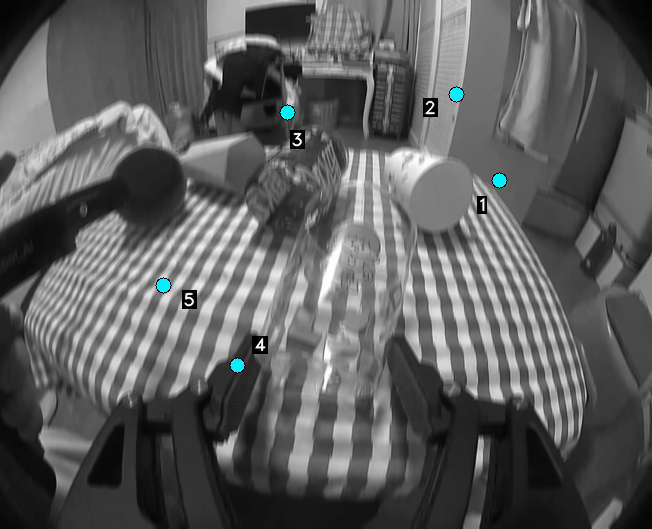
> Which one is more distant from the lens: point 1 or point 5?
point 1
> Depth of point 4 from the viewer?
around 8.7 centimeters
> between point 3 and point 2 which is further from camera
point 3
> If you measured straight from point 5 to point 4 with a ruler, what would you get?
around 12.3 centimeters
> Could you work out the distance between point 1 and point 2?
around 49.9 centimeters
